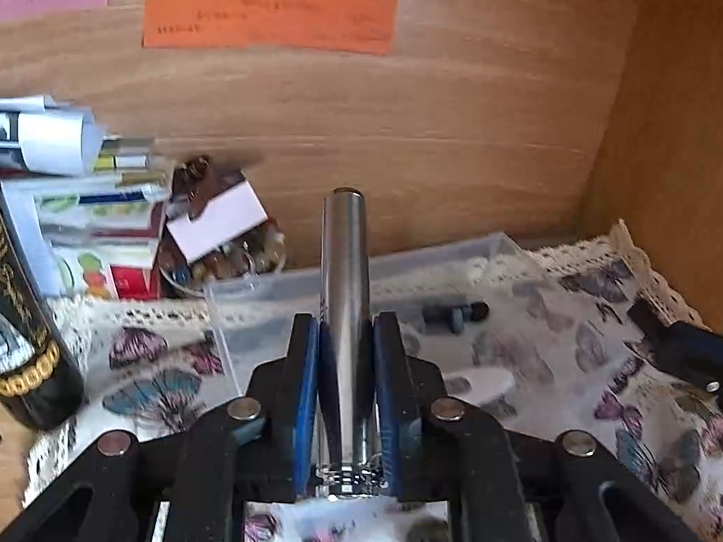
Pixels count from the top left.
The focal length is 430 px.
Query: A robot reported the dark wine bottle at <5, 336> as the more distant object compared with the silver metal cylinder at <349, 437>. Was that report accurate?
a: no
b: yes
Result: b
Query: Would a robot that believes the dark wine bottle at <5, 336> is further right than the silver metal cylinder at <349, 437> in this view be mistaken?
a: no
b: yes
Result: b
Query: Turning the picture 90 degrees clockwise into portrait, which half would hold the dark wine bottle at <5, 336>, the bottom or top?
a: bottom
b: top
Result: b
